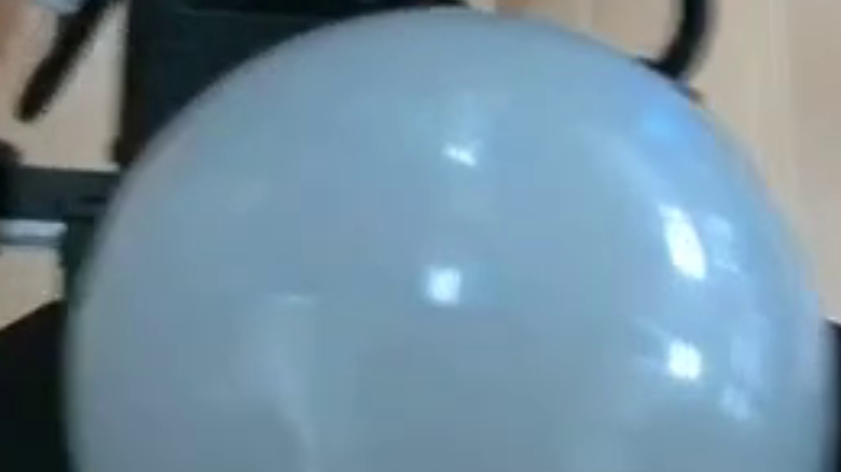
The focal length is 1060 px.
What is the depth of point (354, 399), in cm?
7.5
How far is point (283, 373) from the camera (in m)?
0.076
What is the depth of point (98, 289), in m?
0.086
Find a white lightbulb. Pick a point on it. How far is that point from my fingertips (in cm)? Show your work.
Where the fingertips would meet: pixel (451, 343), depth ≈ 10.9 cm
White lightbulb: pixel (451, 354), depth ≈ 7.5 cm
Ahead = object depth − fingertip depth = 7.5 − 10.9 = -3.4 cm
Right of the fingertips ≈ -0.3 cm
Down from the fingertips ≈ -0.5 cm
Total distance = √(ahead² + right² + down²) = √((-3.4)² + (-0.3)² + (-0.5)²) = 3.4 cm
